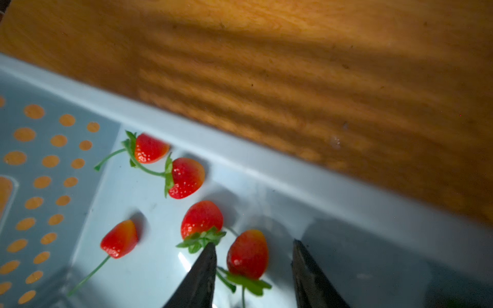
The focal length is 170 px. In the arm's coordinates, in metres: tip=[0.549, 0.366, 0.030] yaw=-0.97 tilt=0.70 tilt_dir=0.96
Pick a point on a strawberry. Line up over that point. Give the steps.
Strawberry: pixel (248, 256)
Going straight down, the gripper lands at: (248, 251)
Error right in the image ≈ 0.001 m
Error up in the image ≈ -0.001 m
Image right, in the arm's axes = (cos(yaw), sin(yaw)) = (cos(-0.97), sin(-0.97)) = (0.565, -0.825)
Image up, in the arm's axes = (-sin(yaw), cos(yaw)) = (0.825, 0.565)
Move = error right × image right + error up × image up = 0.001 × (0.565, -0.825) + (-0.001) × (0.825, 0.565) = (0.000, -0.001) m
Target = tip + move = (0.549, 0.366) + (0.000, -0.001) = (0.549, 0.365) m
Length of the move = √(0.000² + (-0.001)²) = 0.001 m
Already lined up (within 0.02 m)? 0.001 < 0.02, so yes
